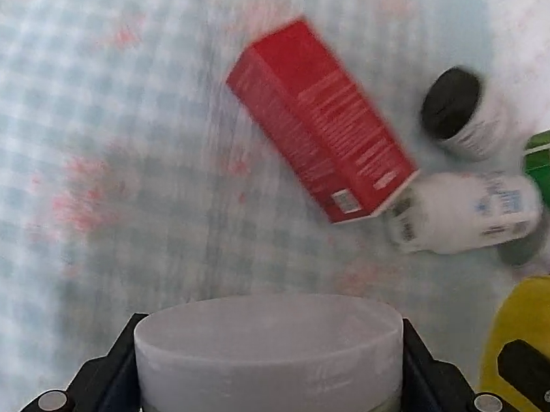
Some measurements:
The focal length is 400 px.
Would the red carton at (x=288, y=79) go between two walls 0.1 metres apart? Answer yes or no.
yes
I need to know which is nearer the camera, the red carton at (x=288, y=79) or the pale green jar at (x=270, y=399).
pale green jar
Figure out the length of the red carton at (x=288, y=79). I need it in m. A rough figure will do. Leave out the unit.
0.10
